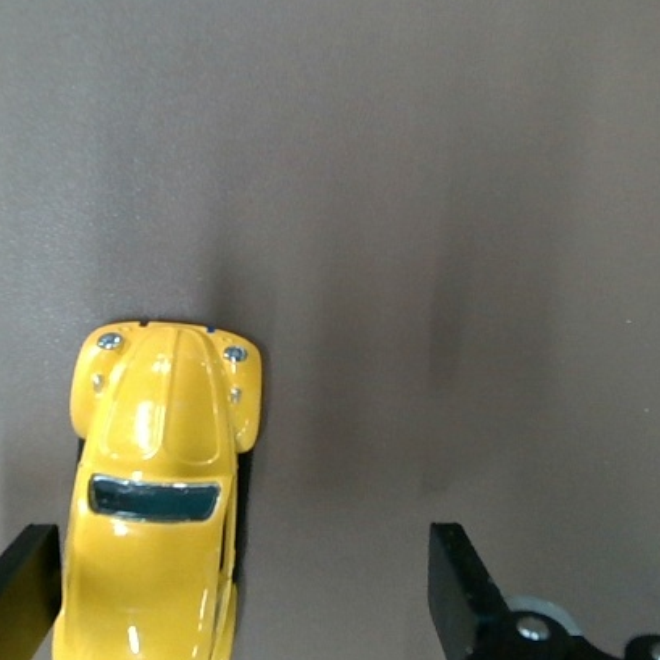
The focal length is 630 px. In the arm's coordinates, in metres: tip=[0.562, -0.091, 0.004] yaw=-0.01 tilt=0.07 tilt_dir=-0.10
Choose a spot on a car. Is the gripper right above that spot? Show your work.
Car: pixel (155, 504)
Going straight down, the gripper lands at: (245, 509)
Offset right in the image: about -0.021 m
Offset up in the image: about 0.018 m
Image right, in the arm's axes = (cos(yaw), sin(yaw)) = (cos(-0.01), sin(-0.01)) = (1.000, -0.010)
Image up, in the arm's axes = (-sin(yaw), cos(yaw)) = (0.010, 1.000)
Move = offset right * image right + offset up * image up = -0.021 * (1.000, -0.010) + 0.018 * (0.010, 1.000) = (-0.021, 0.018) m
Target = tip + move = (0.562, -0.091) + (-0.021, 0.018) = (0.541, -0.073) m
Distance to move = sqrt((-0.021)^2 + 0.018^2) = 0.028 m
Lined up (within 0.02 m)? 0.028 >= 0.02, so no
